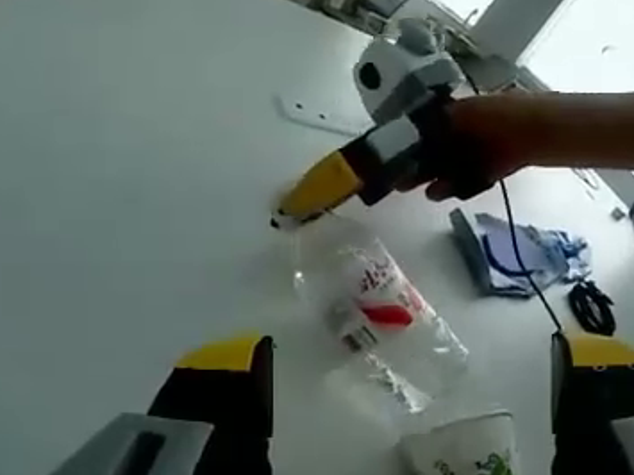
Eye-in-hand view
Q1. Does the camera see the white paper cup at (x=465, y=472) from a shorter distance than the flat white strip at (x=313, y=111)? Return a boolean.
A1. True

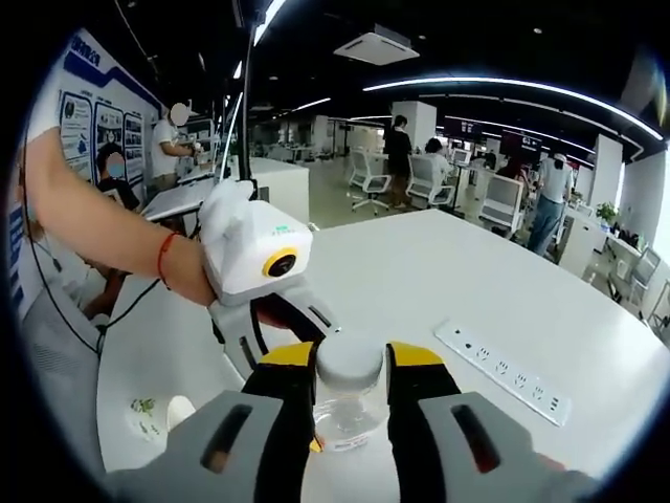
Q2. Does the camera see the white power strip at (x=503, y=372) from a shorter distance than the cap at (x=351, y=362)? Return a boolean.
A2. False

